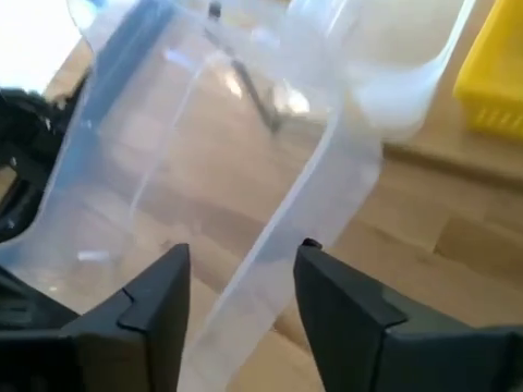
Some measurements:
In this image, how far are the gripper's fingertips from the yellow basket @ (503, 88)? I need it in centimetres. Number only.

22.6

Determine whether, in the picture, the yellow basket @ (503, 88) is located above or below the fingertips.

above

